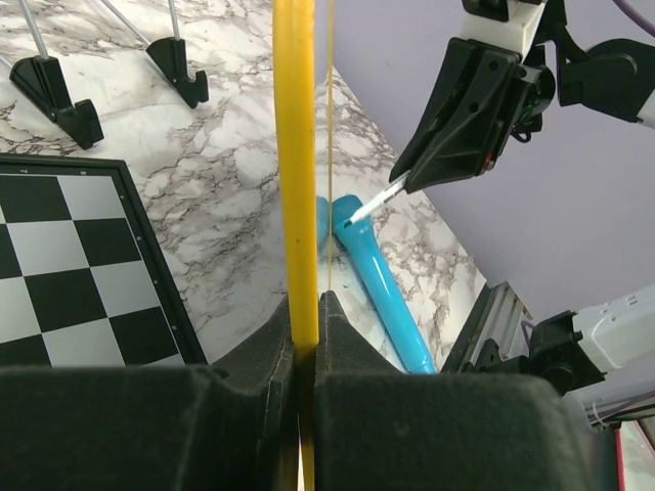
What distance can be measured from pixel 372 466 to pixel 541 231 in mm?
807

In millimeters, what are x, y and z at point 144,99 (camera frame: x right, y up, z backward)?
(-183, 149, -392)

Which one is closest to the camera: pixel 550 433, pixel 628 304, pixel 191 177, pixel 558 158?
pixel 550 433

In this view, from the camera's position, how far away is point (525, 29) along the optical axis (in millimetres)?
303

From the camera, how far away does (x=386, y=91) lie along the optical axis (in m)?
0.80

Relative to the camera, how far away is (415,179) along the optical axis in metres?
0.31

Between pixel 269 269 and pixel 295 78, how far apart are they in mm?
338

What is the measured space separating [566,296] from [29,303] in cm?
81.2

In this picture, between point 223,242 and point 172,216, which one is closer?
point 172,216

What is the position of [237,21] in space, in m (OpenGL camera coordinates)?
(-0.141, 0.349, -0.606)

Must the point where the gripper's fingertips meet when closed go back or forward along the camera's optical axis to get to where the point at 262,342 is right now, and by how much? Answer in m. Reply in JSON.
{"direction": "back", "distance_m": 0.055}

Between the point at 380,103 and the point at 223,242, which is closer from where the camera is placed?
the point at 223,242

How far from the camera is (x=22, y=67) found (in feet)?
0.95

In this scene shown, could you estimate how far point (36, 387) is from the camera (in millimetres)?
34

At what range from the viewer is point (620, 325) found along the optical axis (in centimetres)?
43.0

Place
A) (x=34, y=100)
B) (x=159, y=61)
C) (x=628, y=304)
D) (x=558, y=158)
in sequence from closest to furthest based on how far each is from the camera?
(x=34, y=100), (x=159, y=61), (x=628, y=304), (x=558, y=158)

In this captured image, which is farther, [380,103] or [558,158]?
[380,103]

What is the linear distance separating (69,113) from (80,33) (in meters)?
0.14

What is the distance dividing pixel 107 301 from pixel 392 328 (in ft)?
0.98

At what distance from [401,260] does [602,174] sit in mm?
386

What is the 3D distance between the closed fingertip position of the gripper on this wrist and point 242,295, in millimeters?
218

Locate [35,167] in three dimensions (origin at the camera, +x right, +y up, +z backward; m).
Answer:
(-0.196, 0.055, -0.263)

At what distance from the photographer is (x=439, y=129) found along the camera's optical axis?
1.070 feet

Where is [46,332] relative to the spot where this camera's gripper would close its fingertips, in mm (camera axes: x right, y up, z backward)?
(-151, -27, -71)

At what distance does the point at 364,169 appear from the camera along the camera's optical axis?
649mm

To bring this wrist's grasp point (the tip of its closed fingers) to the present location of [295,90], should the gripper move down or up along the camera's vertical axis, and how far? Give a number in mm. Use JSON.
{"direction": "up", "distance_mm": 44}

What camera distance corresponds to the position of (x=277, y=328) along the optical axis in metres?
0.10
